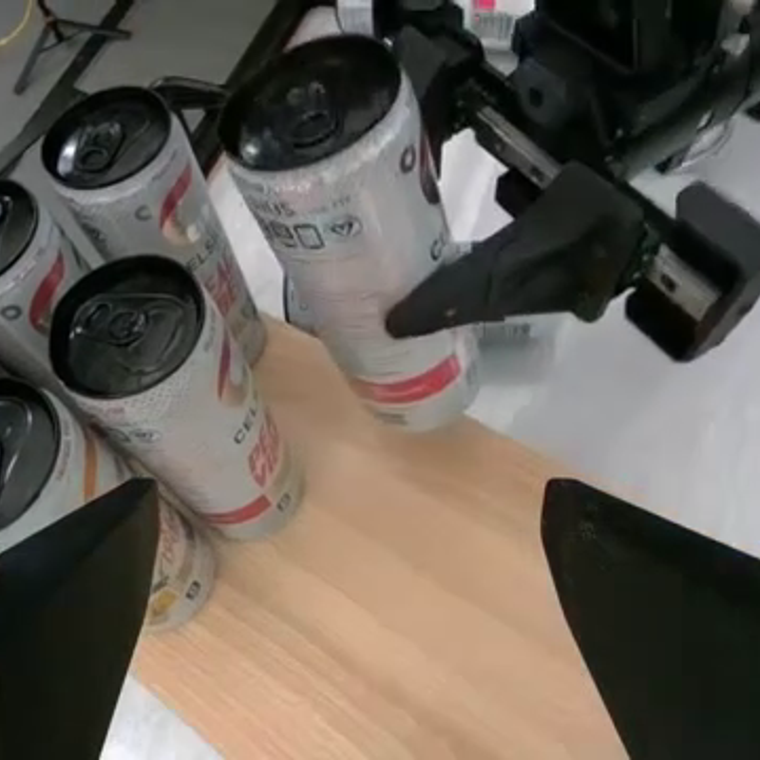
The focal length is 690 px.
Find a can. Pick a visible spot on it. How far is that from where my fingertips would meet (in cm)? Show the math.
Where the fingertips would meet: at (345, 504), depth ≈ 11.0 cm
Can: at (146, 359), depth ≈ 21.0 cm
Forward = object depth − fingertip depth = 21.0 − 11.0 = 10.0 cm
Right of the fingertips ≈ -5.2 cm
Down from the fingertips ≈ -2.7 cm
Distance = √(forward² + right² + down²) = √(10.0² + (-5.2)² + (-2.7)²) = 11.6 cm
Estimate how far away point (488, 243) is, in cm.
21.0
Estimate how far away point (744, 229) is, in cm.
19.5
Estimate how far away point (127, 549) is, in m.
0.09
